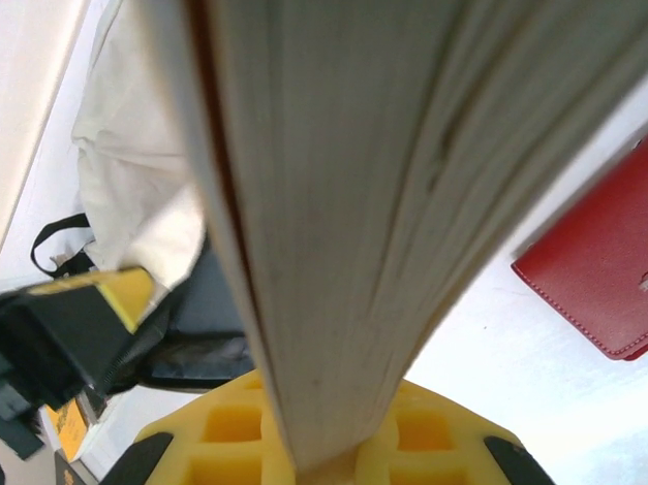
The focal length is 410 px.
Input: Give me the depth of point (x=488, y=59). In m, please. Roughly is fine.
Output: 0.05 m
Input: From where the camera stands, is point (x=626, y=419) or point (x=392, y=64) closer?
Output: point (x=392, y=64)
Input: i need the depth for point (x=321, y=75)
In m, please. Roughly is fine.
Output: 0.04 m
Input: Check whether the distance from the camera to point (x=609, y=244) exceeds 0.15 m.
Output: yes
Input: distance camera point (x=600, y=351)
In m, please. Roughly is fine.
Output: 0.22 m
Input: Estimate the camera's range to point (x=163, y=271). In m, please. Roughly is fine.
Output: 0.26 m
